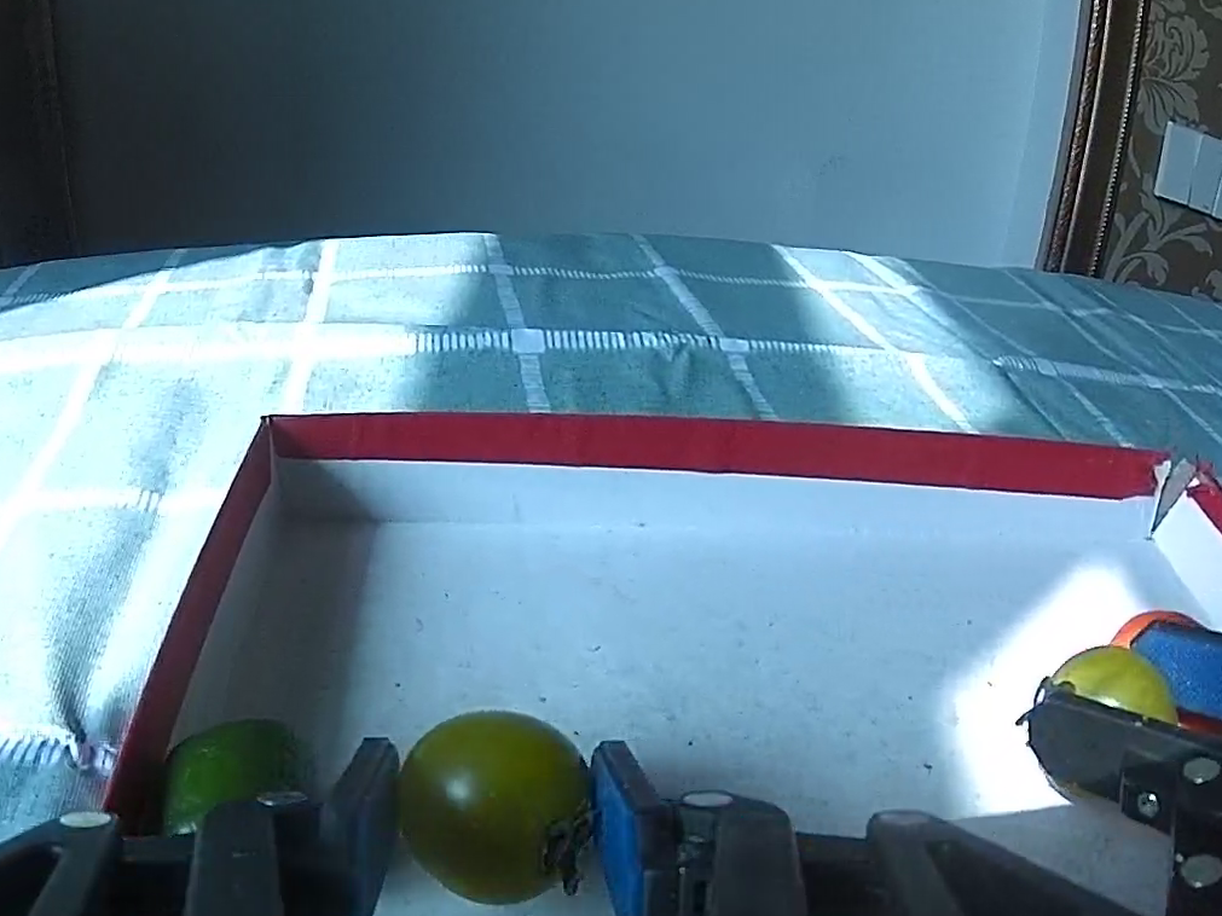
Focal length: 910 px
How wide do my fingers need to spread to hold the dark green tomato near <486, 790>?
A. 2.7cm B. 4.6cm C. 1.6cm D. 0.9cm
A
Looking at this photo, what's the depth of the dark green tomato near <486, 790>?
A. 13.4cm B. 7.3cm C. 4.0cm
A
